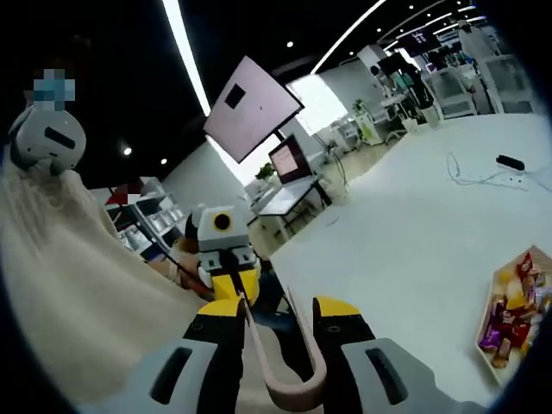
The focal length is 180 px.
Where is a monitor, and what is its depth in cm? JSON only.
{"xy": [290, 163], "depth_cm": 94.3}
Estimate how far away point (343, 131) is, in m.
4.075
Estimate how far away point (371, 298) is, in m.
0.295
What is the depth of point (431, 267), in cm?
24.2
